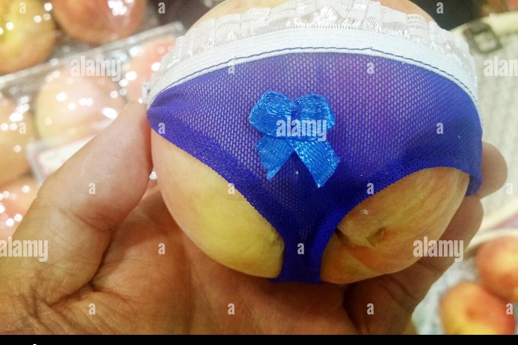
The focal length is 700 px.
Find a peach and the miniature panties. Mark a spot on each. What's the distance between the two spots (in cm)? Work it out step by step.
Peach: at (356, 232), depth ≈ 19.1 cm
Miniature panties: at (318, 109), depth ≈ 17.6 cm
Difference in the image plane ≈ 3.4 cm
Depth difference = 19.1 - 17.6 = 1.5 cm
Distance = sqrt(difference in the image plane^2 + depth difference^2) = sqrt(3.4^2 + 1.5^2) = 3.7 cm
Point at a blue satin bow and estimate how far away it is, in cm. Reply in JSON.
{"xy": [295, 133], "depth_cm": 17.7}
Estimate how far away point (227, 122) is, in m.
0.182
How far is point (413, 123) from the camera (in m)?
0.181
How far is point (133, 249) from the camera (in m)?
0.240
